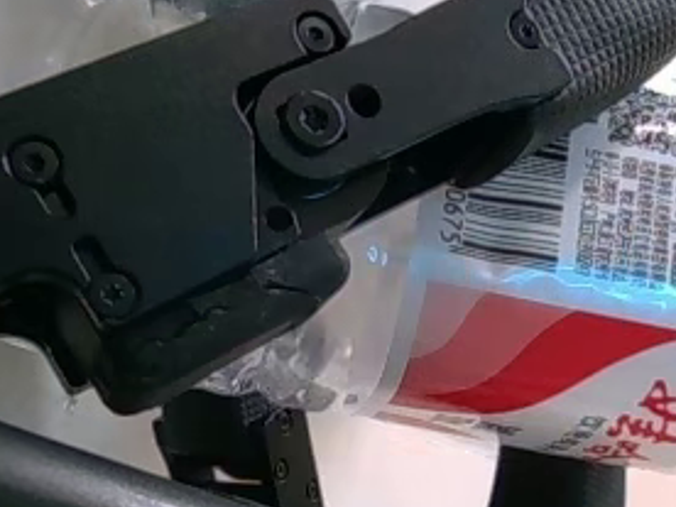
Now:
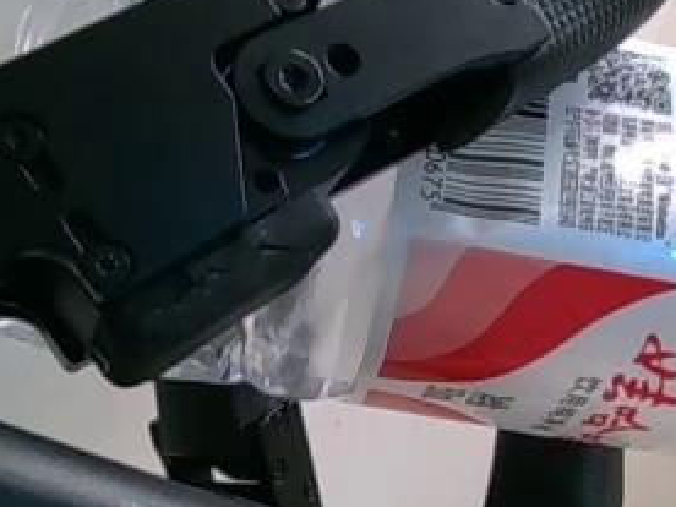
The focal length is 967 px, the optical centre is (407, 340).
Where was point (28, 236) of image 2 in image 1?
on the gripper
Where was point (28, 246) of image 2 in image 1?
on the gripper
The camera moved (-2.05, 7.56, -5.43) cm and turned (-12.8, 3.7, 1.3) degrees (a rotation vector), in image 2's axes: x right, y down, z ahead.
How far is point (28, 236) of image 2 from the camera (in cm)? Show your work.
Match in image 1: it moves with the camera, so can't triangulate
Depth ≈ 7.3 cm
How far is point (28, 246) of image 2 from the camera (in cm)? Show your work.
Match in image 1: it moves with the camera, so can't triangulate
Depth ≈ 7.2 cm
